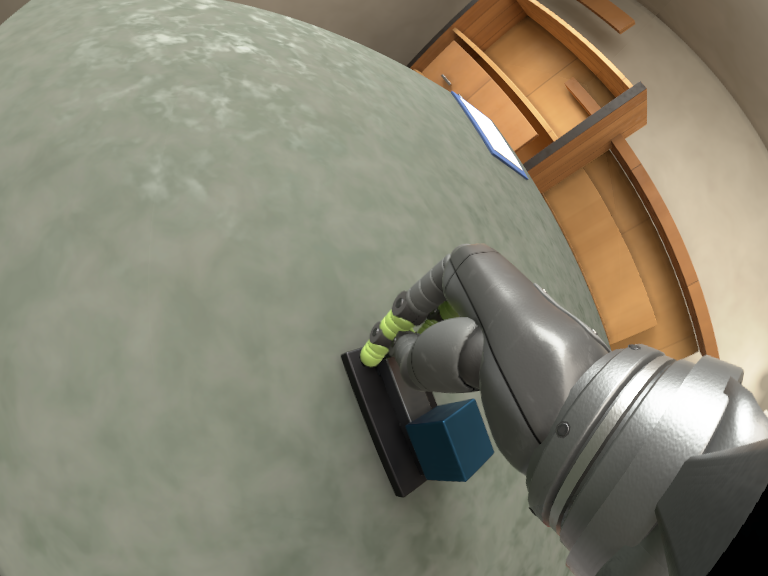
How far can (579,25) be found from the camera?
153.5 centimetres

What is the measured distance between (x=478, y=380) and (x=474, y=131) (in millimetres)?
985

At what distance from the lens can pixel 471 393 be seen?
0.335 metres

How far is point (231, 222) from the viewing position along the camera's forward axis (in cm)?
23.9

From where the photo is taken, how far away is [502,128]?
142.3cm

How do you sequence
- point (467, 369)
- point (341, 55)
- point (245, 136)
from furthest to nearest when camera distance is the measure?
1. point (341, 55)
2. point (245, 136)
3. point (467, 369)

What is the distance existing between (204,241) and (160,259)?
41 millimetres

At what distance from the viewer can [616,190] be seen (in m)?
1.462

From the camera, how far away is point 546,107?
5.019ft

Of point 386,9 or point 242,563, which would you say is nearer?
point 242,563

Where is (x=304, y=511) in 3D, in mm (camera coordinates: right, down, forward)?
(-59, 166, 174)

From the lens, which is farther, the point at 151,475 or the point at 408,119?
the point at 408,119

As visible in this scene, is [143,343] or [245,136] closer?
[143,343]

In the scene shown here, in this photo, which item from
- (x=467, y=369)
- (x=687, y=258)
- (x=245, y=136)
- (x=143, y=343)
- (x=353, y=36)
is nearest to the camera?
(x=467, y=369)

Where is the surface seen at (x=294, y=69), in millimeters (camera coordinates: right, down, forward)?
(-154, -375, 405)

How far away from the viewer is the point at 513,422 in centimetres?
6.8

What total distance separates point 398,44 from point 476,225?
104.41 inches

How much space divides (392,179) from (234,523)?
17.30 inches

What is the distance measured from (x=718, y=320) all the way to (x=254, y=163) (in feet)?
9.126

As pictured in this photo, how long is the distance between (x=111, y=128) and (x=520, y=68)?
2336 mm

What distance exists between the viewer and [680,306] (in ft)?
3.988

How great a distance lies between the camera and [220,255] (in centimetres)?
22.1

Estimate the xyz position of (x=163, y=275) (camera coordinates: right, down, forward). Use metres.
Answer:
(-0.166, -0.009, 0.184)
